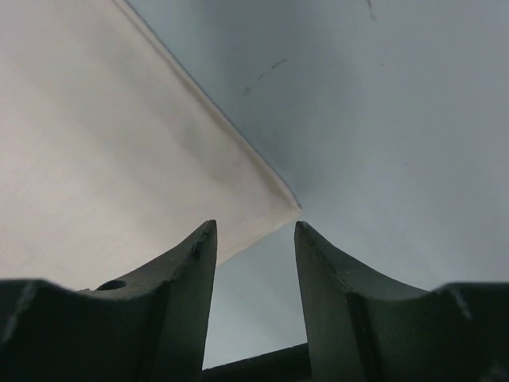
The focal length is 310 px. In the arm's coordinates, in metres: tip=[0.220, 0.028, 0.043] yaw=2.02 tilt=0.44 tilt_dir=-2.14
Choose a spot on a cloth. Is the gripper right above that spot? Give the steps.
Cloth: at (119, 155)
Where the gripper would land: (267, 199)
Offset right in the image ~ -0.084 m
Offset up in the image ~ 0.021 m
Image right, in the arm's axes = (cos(yaw), sin(yaw)) = (cos(2.02), sin(2.02)) = (-0.434, 0.901)
Image up, in the arm's axes = (-sin(yaw), cos(yaw)) = (-0.901, -0.434)
Move = offset right * image right + offset up * image up = -0.084 * (-0.434, 0.901) + 0.021 * (-0.901, -0.434) = (0.018, -0.085) m
New position = tip + move = (0.220, 0.028) + (0.018, -0.085) = (0.238, -0.057) m
Distance to move = sqrt(0.018**2 + (-0.085)**2) = 0.087 m
Lined up (within 0.02 m)? 0.087 >= 0.02, so no
